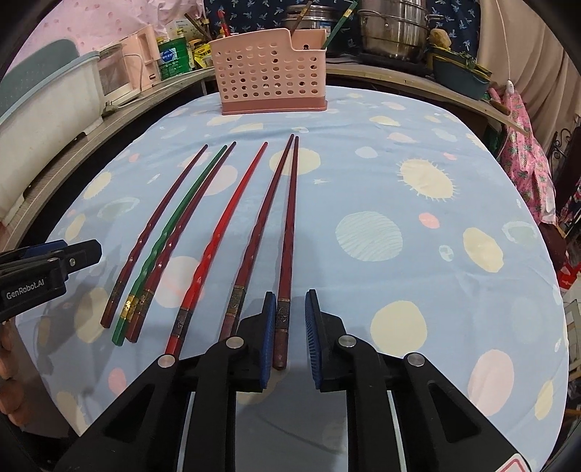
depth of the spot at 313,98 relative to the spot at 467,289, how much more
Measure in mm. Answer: 186 mm.
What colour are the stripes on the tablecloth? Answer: The tablecloth has no stripes; it is patterned with spots.
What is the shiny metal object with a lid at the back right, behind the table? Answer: It is a metal cooking pot.
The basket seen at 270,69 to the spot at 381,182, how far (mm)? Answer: 255 mm.
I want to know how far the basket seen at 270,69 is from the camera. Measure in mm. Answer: 270 mm.
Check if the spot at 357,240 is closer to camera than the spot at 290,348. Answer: Nope.
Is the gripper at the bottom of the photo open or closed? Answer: The gripper is open, with a gap between its black fingers.
